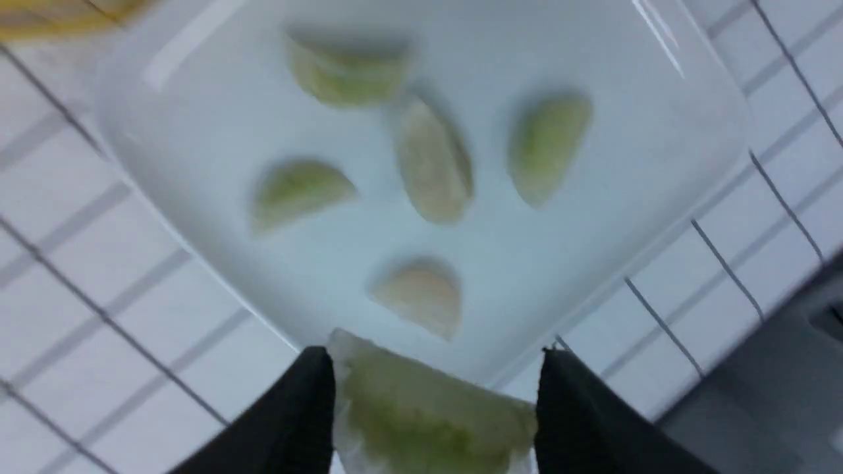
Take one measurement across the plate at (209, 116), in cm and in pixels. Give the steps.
True size ≈ 25.6 cm
Edges: (140, 192), (705, 192)
Size in the image = 705 − 140 = 565 px
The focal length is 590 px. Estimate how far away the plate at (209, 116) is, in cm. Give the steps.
Distance = focal length × true size / size in the image = 590 × 25.6 / 565 = 26.7 cm
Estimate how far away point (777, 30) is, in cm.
31.0
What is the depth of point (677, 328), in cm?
32.5
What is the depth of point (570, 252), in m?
0.297
